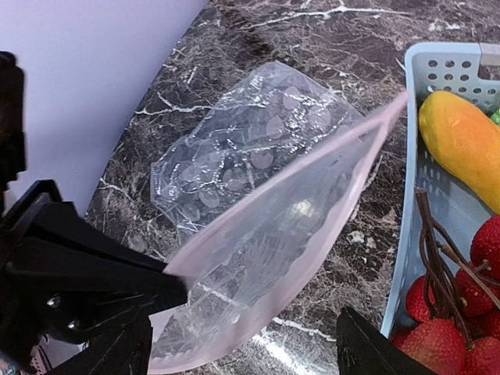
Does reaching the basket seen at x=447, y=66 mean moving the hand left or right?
That's right.

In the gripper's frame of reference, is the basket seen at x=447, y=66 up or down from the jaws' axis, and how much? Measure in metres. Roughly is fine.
Shift 0.11 metres up.

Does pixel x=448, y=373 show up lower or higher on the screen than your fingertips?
Pixel x=448, y=373 is lower in the picture.

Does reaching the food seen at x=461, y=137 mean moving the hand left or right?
That's right.

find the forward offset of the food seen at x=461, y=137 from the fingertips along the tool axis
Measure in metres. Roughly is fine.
About 0.09 metres, forward only.

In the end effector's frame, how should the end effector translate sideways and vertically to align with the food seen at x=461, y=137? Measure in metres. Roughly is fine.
The gripper should go 0.16 metres right and 0.06 metres up.

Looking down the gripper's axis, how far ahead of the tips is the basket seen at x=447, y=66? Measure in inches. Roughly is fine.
Still 5 inches.

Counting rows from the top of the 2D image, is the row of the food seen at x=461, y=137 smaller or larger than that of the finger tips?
The row number is smaller for the food seen at x=461, y=137.

